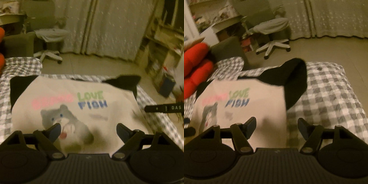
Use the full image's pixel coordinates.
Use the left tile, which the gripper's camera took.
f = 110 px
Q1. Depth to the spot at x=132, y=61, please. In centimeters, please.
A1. 213.5 cm

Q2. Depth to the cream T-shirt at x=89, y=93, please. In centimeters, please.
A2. 29.1 cm

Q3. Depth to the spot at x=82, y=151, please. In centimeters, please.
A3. 17.4 cm

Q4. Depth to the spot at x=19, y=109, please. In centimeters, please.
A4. 18.7 cm

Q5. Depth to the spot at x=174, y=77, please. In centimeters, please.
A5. 135.1 cm

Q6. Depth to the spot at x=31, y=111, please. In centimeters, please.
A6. 20.0 cm

